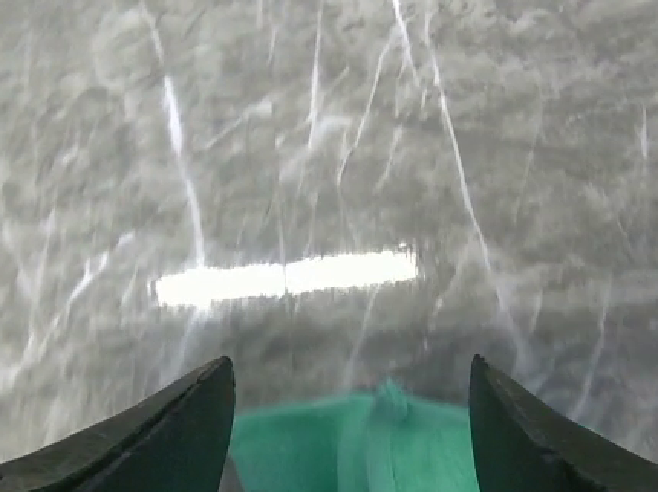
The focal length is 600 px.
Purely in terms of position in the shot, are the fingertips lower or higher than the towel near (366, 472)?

higher

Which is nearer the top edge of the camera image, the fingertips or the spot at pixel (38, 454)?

the fingertips

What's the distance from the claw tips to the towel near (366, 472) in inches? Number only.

3.2

